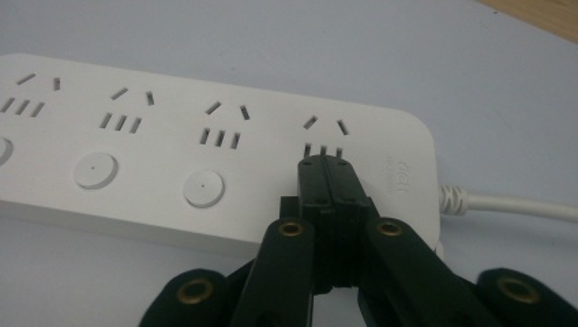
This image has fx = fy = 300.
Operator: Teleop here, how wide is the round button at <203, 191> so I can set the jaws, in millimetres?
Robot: 14 mm.
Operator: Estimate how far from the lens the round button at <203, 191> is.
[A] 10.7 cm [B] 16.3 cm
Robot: [A] 10.7 cm
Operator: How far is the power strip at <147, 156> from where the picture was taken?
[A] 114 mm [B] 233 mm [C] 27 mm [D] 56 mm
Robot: [A] 114 mm
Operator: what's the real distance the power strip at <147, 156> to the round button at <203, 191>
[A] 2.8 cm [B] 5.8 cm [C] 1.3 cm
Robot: [A] 2.8 cm
